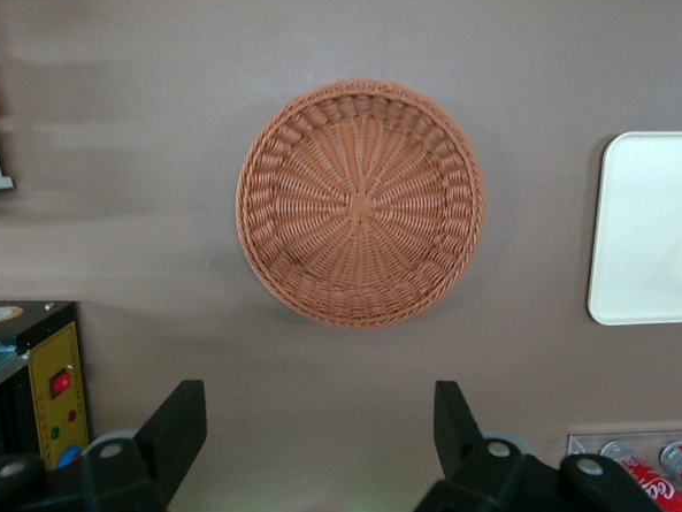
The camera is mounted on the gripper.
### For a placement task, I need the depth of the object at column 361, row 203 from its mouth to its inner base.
~4 cm

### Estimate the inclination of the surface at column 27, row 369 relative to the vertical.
~0°

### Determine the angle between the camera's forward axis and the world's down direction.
~13°

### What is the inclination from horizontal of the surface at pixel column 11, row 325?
~88°

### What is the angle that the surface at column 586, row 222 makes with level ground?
~0°

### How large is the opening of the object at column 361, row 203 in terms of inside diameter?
~28 cm

